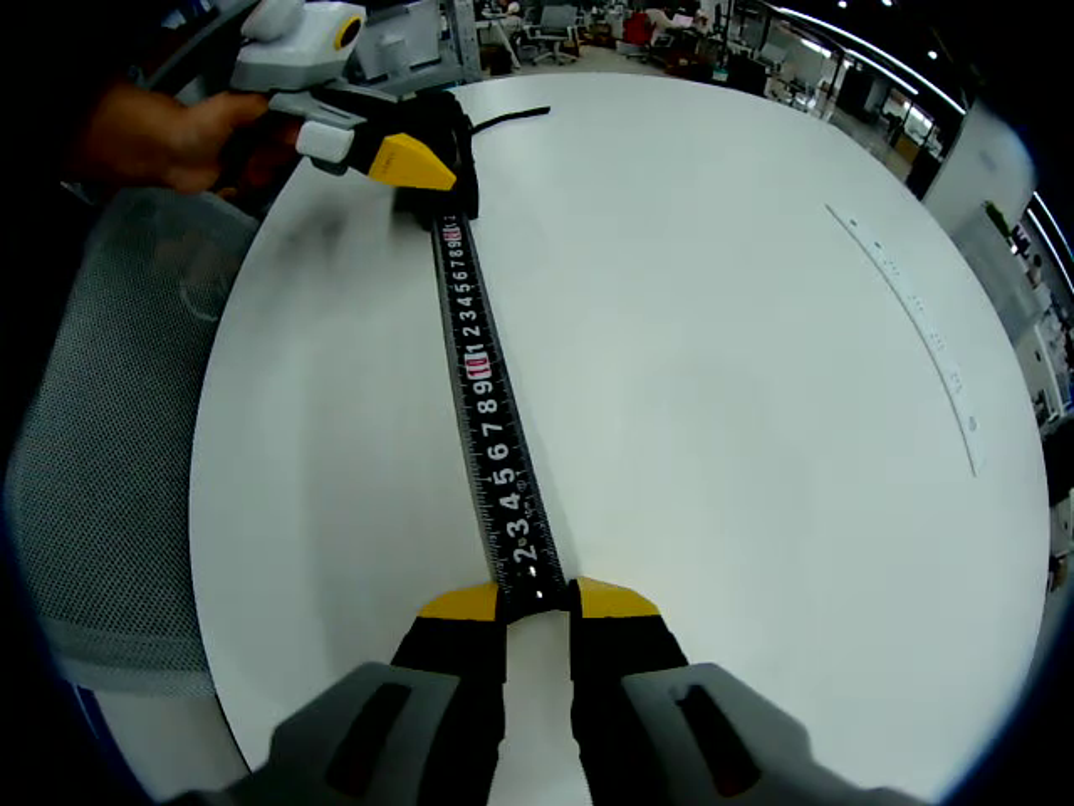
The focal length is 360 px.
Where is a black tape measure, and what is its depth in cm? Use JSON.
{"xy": [521, 546], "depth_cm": 11.4}
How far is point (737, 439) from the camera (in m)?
0.143
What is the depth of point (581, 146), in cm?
24.5
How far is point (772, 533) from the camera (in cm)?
12.6
